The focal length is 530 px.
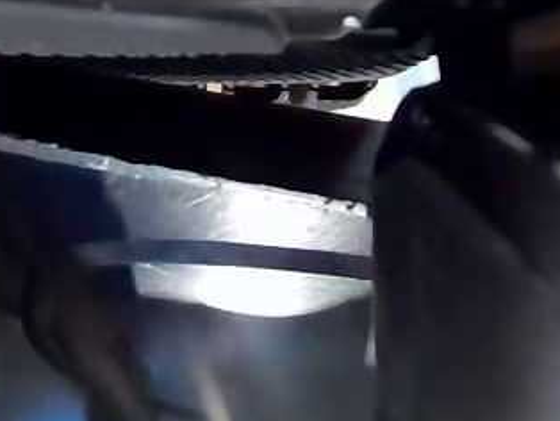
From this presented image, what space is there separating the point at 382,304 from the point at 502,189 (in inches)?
1.02

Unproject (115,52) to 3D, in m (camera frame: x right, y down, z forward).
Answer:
(-0.020, -0.019, 0.061)

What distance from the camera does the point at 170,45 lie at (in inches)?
2.35

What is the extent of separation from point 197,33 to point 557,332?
0.144ft

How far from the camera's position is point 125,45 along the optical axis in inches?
2.34

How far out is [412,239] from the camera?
62mm

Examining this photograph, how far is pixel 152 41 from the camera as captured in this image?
0.059 metres

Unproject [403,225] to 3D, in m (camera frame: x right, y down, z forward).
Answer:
(0.014, 0.002, 0.063)

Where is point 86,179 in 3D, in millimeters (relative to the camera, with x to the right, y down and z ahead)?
(-42, -7, 111)

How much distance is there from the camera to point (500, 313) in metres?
0.052

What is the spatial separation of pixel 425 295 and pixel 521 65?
2.6cm

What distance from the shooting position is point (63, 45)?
6.0 centimetres

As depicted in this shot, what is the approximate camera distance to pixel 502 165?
51mm

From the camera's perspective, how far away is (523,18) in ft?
0.183

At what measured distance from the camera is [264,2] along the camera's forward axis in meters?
0.051

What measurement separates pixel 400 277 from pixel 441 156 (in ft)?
0.054
